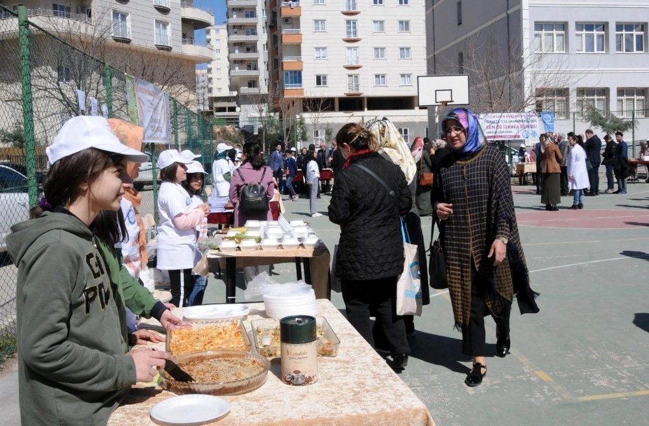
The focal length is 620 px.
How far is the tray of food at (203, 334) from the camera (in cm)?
283.4
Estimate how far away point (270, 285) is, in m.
3.420
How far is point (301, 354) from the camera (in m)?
2.332
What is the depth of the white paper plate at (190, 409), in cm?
211.1
